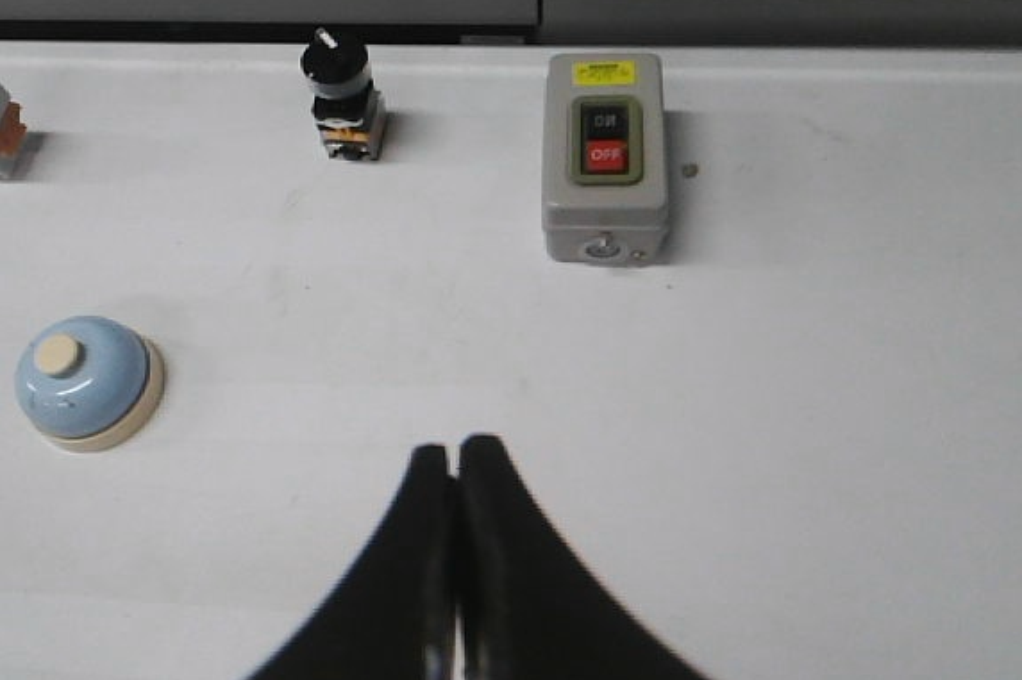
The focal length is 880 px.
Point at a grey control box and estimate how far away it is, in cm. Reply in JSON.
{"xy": [604, 132], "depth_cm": 41.8}
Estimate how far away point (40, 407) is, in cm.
39.3
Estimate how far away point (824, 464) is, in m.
0.38
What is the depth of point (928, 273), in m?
0.42
